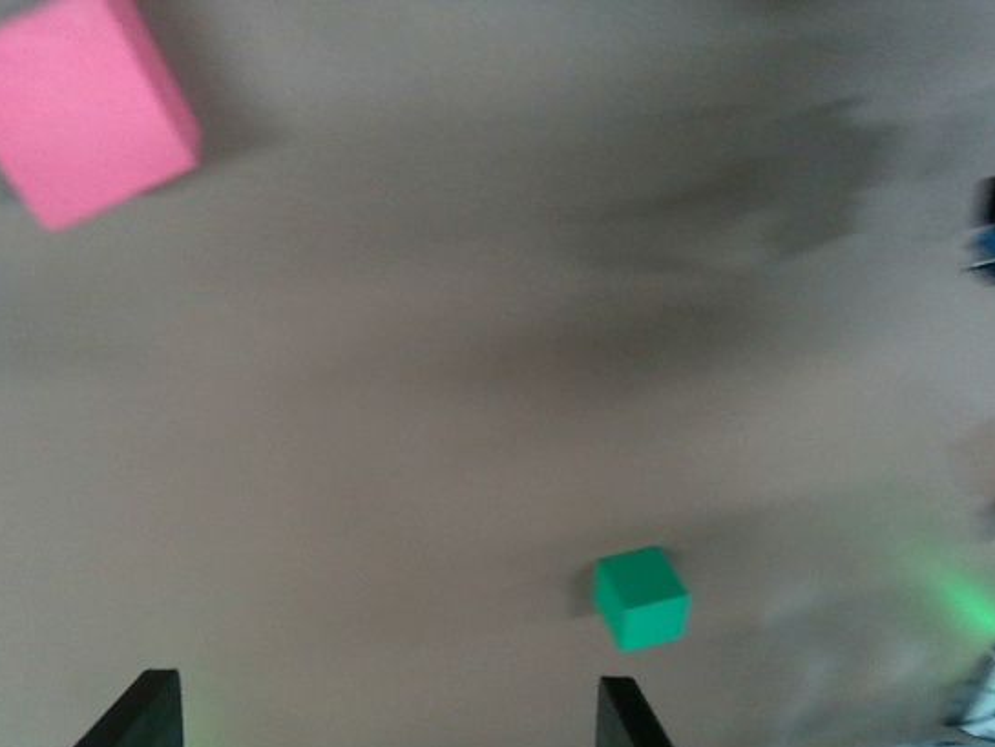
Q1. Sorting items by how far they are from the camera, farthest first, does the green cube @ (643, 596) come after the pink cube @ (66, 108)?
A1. no

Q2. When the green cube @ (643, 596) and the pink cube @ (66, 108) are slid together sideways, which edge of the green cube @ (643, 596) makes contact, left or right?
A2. left

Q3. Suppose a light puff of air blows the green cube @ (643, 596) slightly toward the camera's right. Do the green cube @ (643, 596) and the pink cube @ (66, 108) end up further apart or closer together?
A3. further apart

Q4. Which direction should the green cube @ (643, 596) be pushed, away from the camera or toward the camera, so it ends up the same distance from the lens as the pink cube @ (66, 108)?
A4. toward the camera

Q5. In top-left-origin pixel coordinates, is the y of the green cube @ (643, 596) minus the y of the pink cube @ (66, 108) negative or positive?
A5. positive

